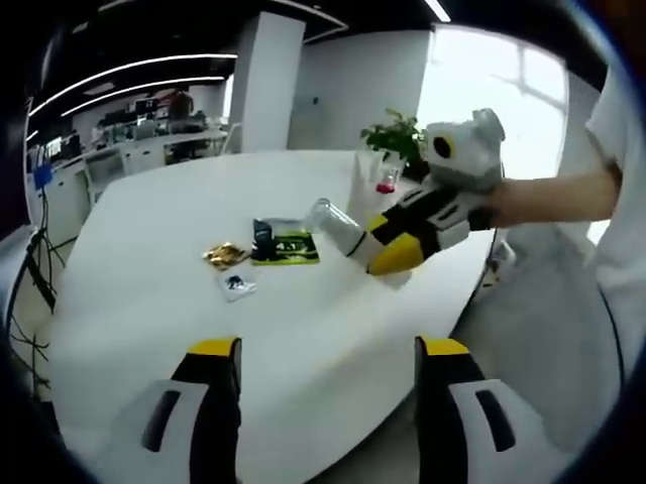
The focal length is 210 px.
Operator: is the camera less than 10 cm away from the spot at (266, 414)
Robot: No.
Operator: Can you tell how far the spot at (215, 159) is from the camera? Tell me briefly.
Robot: The depth is 90.2 cm.
Operator: which is nearer, the desk at (151, 303) or the spot at (262, 251)
Tell me briefly.
Robot: the desk at (151, 303)
Operator: what is distance between the spot at (190, 386) and the desk at (151, 303)
Tell me briefly.
Robot: Close to 26.4 cm.
Operator: Between the spot at (251, 315) and the spot at (190, 386), which is nearer the lens? Tell me briefly.
Robot: Closer: the spot at (190, 386)
Operator: Which is more close to camera, the spot at (241, 205) or the spot at (441, 112)? Tell me briefly.
Robot: The spot at (241, 205).
